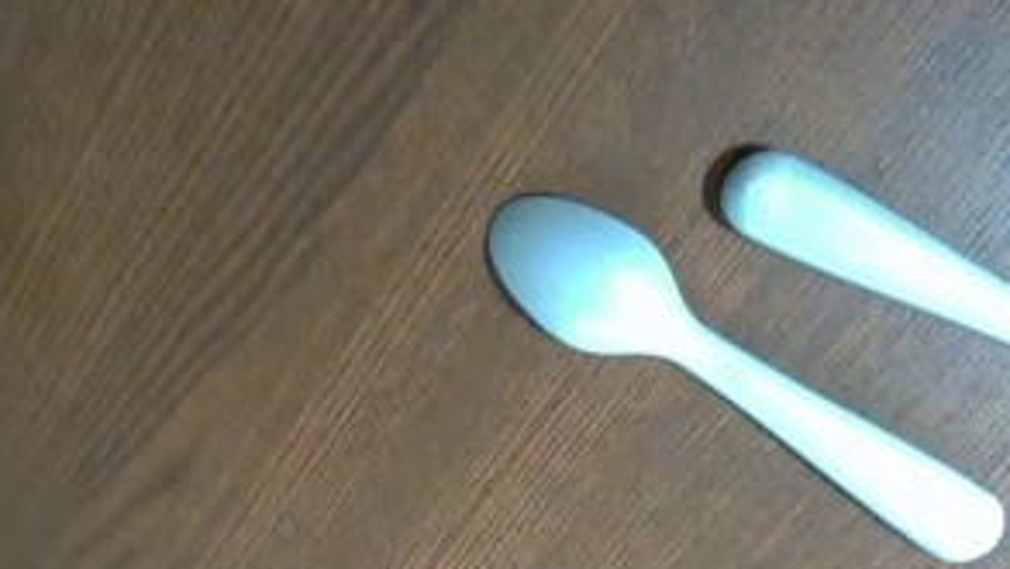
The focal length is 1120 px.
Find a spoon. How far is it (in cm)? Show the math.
Pixel: (584, 270)
Edge pixels: (494, 225), (1000, 515)
Apparent size = sqrt((1000 - 494)**2 + (515 - 225)**2) = 583 px
Real size ~ 15.6 cm
Depth = focal length * real size / apparent size = 1120 * 15.6 / 583 = 30.0 cm
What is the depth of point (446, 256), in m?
0.29
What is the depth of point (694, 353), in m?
0.29
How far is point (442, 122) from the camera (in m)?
0.28
